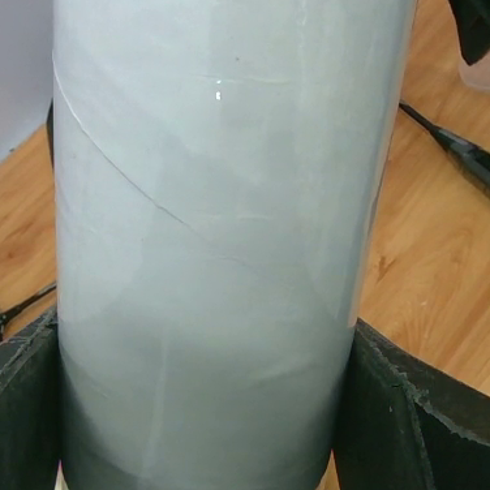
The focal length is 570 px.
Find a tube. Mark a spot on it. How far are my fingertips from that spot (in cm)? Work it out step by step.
Where the fingertips would meet: at (200, 315), depth ≈ 14.9 cm
Tube: at (231, 31), depth ≈ 7.8 cm
Ahead = object depth − fingertip depth = 7.8 − 14.9 = -7.1 cm
Right of the fingertips ≈ 0.5 cm
Down from the fingertips ≈ -4.8 cm
Distance = √(ahead² + right² + down²) = √((-7.1)² + 0.5² + (-4.8)²) = 8.6 cm
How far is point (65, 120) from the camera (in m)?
0.10
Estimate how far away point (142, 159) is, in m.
0.09
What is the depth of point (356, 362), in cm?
11.3
